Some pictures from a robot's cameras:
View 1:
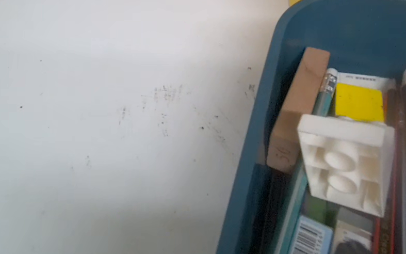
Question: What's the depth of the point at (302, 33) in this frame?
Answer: Approx. 8.3 inches

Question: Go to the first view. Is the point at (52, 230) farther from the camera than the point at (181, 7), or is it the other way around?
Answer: The point at (181, 7)

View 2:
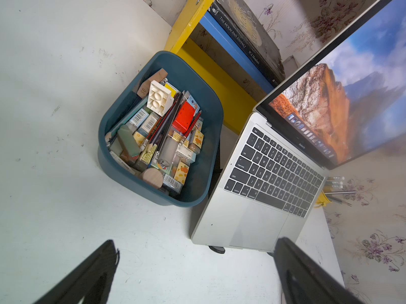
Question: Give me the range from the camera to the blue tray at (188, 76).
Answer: Approx. 13.5 inches

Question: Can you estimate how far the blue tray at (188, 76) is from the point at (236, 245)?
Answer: Approx. 12.5 inches

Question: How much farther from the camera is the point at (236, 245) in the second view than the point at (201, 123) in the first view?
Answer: 3.2 inches

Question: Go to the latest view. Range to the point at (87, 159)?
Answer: Approx. 8.5 inches

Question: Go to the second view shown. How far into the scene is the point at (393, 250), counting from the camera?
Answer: Approx. 24.8 inches

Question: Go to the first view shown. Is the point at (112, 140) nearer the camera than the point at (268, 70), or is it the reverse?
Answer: The point at (268, 70)

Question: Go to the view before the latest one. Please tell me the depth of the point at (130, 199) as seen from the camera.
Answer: Approx. 8.1 inches

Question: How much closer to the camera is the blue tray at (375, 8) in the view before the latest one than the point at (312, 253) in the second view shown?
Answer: 13.0 inches

